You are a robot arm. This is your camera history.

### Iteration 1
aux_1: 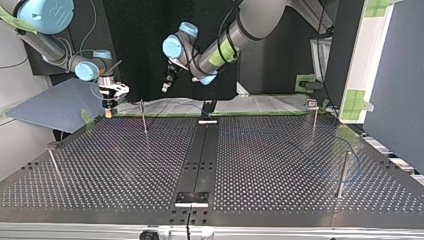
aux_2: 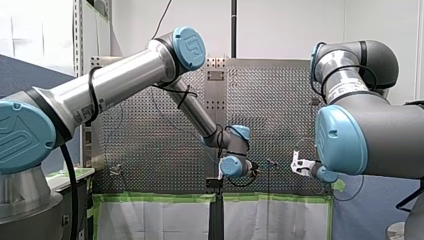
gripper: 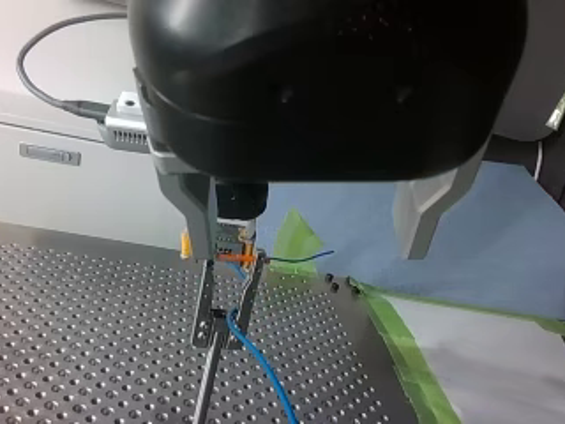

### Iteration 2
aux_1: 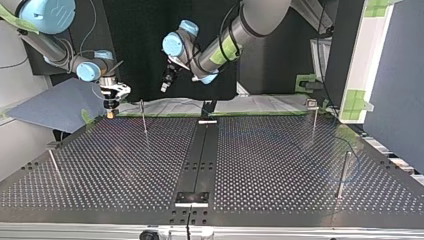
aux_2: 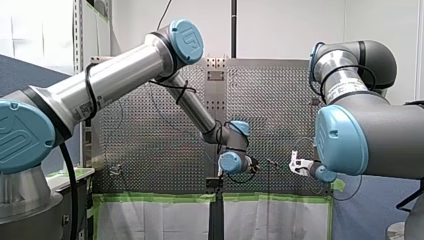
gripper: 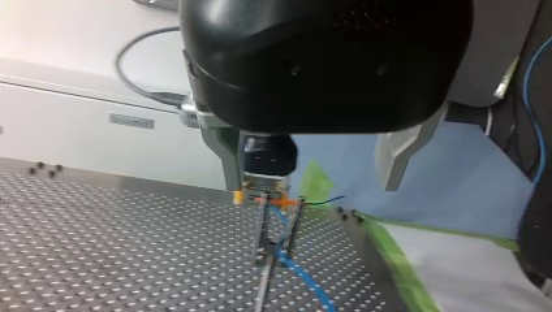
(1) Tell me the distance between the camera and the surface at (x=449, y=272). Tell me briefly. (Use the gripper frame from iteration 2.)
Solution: Estimated at 61.8 centimeters.
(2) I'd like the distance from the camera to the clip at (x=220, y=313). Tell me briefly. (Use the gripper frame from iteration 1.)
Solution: 31.5 centimeters, roughly.
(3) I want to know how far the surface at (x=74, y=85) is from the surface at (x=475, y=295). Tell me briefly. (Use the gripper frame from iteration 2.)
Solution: Straight line: 108.0 centimeters.
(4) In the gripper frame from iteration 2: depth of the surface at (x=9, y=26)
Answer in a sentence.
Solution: It's about 119.7 centimeters away.
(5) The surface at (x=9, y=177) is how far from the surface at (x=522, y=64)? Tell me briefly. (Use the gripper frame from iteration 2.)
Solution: Around 123.5 centimeters.
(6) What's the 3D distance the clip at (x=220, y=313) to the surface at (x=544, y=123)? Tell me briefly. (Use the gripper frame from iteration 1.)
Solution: Close to 108.7 centimeters.
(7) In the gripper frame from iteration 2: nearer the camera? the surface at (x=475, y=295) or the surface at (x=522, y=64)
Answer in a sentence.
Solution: The closer one is the surface at (x=475, y=295).
